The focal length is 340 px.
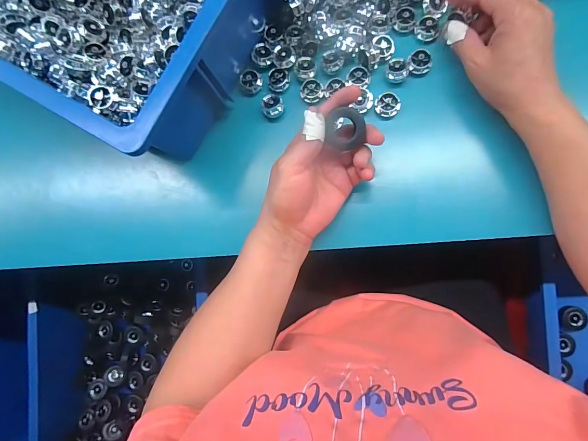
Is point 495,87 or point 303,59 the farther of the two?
point 303,59

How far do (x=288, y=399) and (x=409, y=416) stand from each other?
79 millimetres

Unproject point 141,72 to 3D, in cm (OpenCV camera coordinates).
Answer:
(-13.8, -13.5, 31.1)

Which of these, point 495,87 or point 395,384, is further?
point 495,87

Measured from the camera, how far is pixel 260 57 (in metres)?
0.372

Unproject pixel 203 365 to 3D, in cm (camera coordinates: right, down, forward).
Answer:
(-8.1, 12.9, 30.2)

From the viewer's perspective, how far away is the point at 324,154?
0.323 meters

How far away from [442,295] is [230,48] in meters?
0.427

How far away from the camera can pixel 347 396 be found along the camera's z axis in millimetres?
227

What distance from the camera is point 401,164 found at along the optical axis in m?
0.351

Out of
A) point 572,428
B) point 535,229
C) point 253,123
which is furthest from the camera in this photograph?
point 253,123

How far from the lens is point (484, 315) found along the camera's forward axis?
0.462m

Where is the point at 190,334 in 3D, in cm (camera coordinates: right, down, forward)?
(-9.7, 10.7, 32.2)

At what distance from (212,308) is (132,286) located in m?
0.341

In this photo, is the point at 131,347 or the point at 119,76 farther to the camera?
the point at 131,347

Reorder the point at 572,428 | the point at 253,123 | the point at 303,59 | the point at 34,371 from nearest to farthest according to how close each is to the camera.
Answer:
the point at 572,428 → the point at 303,59 → the point at 253,123 → the point at 34,371

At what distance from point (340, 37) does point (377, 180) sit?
156 millimetres

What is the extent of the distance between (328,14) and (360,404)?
37.4cm

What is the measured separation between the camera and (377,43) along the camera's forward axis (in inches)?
13.73

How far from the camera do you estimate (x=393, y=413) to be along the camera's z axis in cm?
20.8

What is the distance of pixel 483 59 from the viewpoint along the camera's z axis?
0.298 m

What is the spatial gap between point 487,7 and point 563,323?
47.3 cm

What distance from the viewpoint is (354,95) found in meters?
0.293
